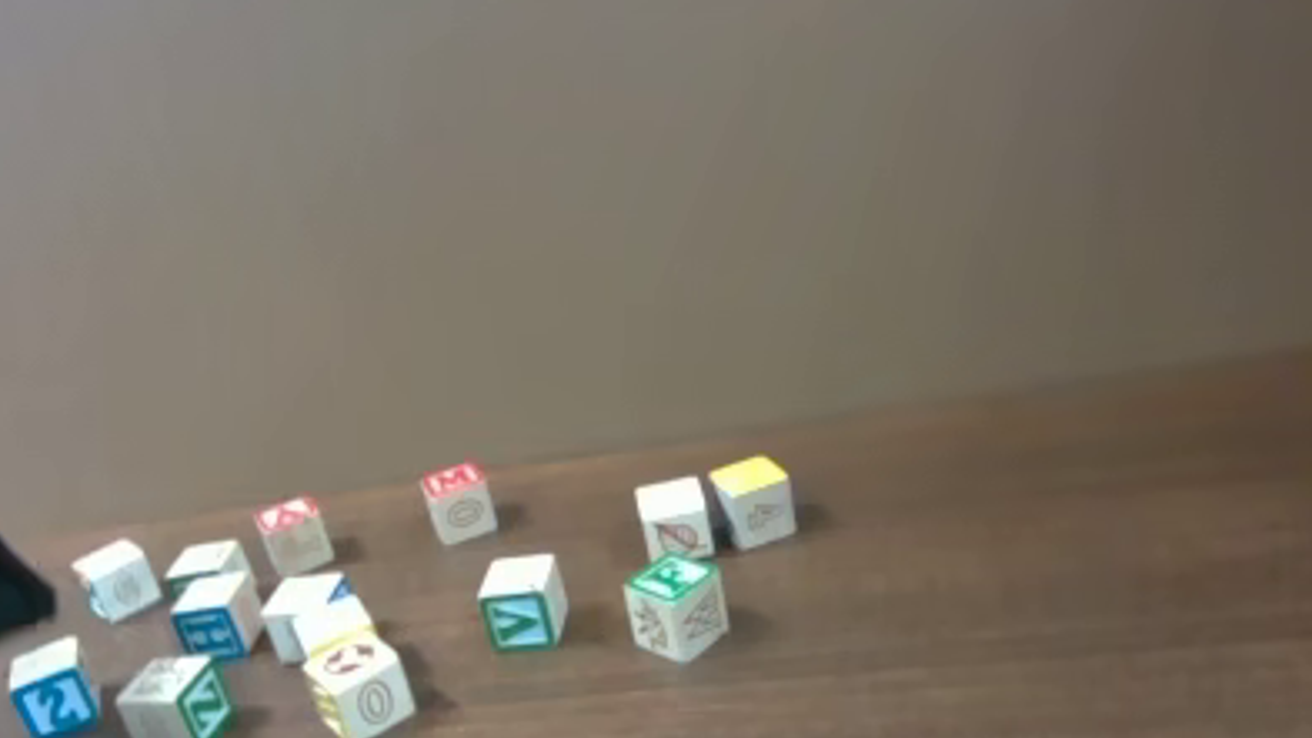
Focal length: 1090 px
Question: After the pale cube at <352, 676> and the green-faced cube at <672, 592> trade places, the green-faced cube at <672, 592> ends up on which side of where it started in the image, right or left?
Answer: left

Question: If an outpainting tool extended the scene outward past the green-faced cube at <672, 592>, away from the football cube at <175, 709>, which border would grow, left or right?
Answer: right

Question: Zoomed in at the top of this image and scrolling down, which of the green-faced cube at <672, 592> or the football cube at <175, 709> comes into view first?
Answer: the green-faced cube

Question: Would a small pan to the left move the pale cube at <352, 676> closer to the edge of the picture?
Answer: no

